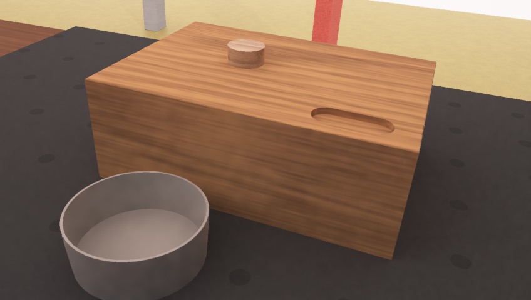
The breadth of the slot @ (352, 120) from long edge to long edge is 0.02 m.
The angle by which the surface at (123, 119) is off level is 90 degrees.
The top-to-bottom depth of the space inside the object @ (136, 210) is 0.03 m.
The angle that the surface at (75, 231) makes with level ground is 86 degrees.
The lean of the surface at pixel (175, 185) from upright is 2 degrees.
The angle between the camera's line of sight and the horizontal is 31 degrees.
